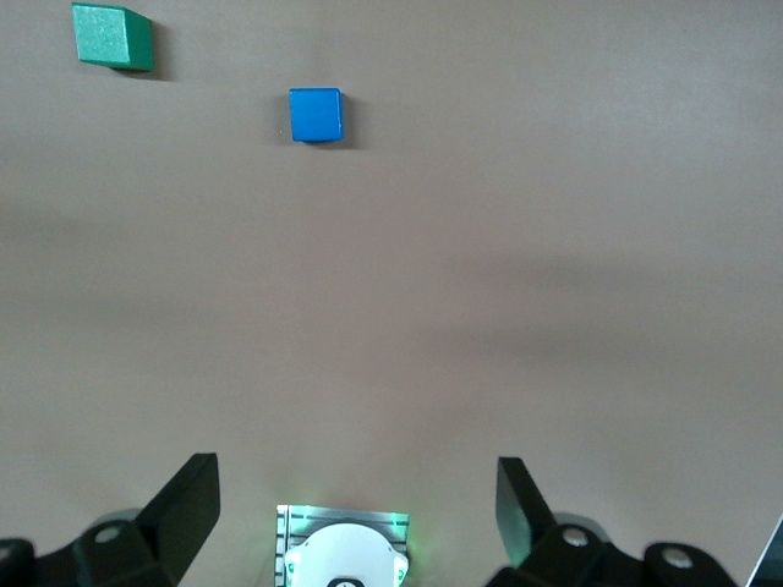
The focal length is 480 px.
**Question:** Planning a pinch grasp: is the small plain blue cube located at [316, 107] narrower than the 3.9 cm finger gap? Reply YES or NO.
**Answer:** NO.

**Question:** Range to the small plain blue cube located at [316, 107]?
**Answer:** About 0.461 m.

